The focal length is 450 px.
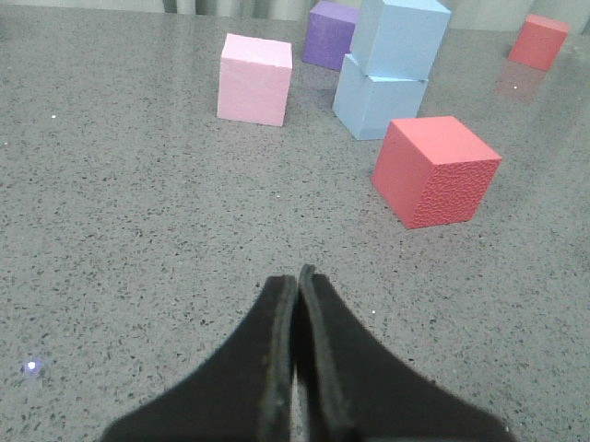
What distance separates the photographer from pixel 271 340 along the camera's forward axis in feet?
0.275

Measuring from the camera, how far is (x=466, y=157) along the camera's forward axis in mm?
318

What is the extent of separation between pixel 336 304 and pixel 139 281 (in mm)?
194

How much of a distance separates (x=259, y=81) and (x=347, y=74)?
0.091 m

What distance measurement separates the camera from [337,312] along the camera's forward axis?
0.096 m

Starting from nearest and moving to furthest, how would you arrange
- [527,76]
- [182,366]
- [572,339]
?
[182,366] < [572,339] < [527,76]

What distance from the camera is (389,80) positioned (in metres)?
0.402

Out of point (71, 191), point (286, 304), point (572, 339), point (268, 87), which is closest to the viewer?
point (286, 304)

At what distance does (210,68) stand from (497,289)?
1.213 feet

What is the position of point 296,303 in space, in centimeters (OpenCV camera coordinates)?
(0.0, 2.5, 11.1)

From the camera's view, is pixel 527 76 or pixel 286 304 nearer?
pixel 286 304

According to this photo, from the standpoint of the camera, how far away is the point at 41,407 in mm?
203

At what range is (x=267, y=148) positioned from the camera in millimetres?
397

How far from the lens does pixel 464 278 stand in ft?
1.014

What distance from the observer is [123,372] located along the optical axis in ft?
0.725

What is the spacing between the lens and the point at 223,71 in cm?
39.5

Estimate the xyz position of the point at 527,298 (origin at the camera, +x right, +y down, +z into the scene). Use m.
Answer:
(0.155, 0.066, 0.304)

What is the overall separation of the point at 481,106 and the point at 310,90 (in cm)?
21.2

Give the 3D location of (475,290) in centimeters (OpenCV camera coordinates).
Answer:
(11.9, 6.0, 30.2)

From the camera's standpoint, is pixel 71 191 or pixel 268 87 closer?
pixel 71 191

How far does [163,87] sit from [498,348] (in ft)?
1.227

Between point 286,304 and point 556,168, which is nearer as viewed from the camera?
point 286,304

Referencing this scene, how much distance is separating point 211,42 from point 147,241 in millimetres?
357
